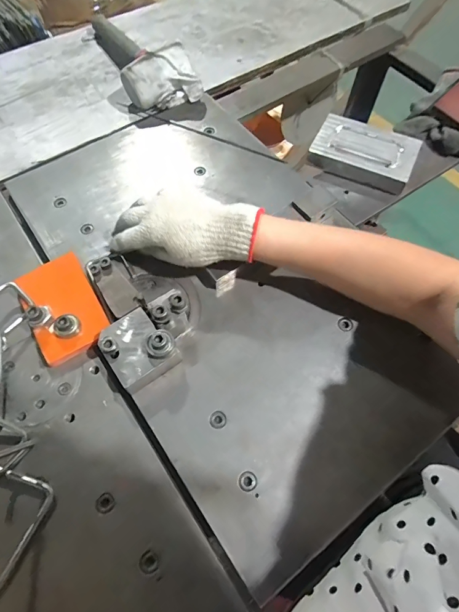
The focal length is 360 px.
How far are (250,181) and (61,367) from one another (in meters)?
0.35

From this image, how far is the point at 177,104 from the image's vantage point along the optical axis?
590 mm

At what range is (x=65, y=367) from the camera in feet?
1.29

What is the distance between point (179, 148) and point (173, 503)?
0.48 m

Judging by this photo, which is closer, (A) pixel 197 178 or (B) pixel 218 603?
(B) pixel 218 603

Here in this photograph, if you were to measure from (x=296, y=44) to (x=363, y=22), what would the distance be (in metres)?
0.19

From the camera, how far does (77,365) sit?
0.39m

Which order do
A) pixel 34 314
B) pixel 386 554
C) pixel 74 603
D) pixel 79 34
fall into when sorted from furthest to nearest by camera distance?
pixel 79 34, pixel 34 314, pixel 74 603, pixel 386 554

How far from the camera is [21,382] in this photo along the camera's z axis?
1.260 ft

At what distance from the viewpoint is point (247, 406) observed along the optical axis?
38.1 cm

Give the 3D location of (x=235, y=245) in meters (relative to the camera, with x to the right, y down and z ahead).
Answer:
(0.007, -0.065, 0.383)

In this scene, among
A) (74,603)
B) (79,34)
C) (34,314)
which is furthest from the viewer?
(79,34)

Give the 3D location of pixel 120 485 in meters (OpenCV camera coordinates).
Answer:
(-0.104, 0.171, 0.341)

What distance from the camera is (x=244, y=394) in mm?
387

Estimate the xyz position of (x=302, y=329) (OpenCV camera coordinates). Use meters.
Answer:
(0.084, 0.027, 0.413)

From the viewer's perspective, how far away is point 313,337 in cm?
40.9

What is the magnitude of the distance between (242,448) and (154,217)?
0.26 meters

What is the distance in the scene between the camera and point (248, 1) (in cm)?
78.4

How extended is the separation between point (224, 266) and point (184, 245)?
60mm

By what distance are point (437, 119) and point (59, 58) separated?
2.188 ft

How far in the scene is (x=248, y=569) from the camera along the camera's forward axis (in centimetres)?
31.1

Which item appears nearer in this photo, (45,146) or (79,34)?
(45,146)

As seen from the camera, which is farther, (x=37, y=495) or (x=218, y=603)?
(x=37, y=495)
